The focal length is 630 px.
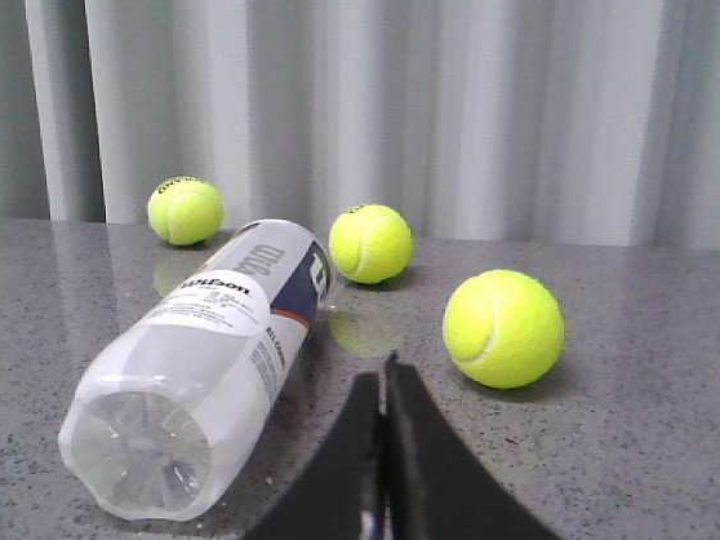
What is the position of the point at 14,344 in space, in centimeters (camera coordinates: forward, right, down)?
(41.0, -21.5, 4.6)

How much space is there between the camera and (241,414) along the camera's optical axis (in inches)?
9.97

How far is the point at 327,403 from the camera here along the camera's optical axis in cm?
34.0

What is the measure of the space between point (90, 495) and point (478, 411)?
0.603 ft

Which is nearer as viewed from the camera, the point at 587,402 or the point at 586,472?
the point at 586,472

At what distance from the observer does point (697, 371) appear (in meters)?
0.377

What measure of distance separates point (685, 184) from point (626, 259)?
0.370 ft

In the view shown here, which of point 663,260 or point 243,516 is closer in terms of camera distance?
point 243,516

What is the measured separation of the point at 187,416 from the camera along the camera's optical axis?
0.240 m

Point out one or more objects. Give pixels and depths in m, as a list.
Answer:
- tennis ball [370,243]: 0.490 m

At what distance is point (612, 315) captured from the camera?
18.08 inches

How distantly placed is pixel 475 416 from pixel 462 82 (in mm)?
391

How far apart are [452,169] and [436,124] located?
0.049m

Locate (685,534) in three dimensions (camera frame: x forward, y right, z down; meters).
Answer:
(0.249, 0.127, 0.103)

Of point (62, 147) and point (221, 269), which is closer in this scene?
point (221, 269)

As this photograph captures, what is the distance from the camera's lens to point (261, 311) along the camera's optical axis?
0.991 feet

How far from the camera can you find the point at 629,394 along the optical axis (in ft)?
1.147

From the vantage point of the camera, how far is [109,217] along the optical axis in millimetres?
709
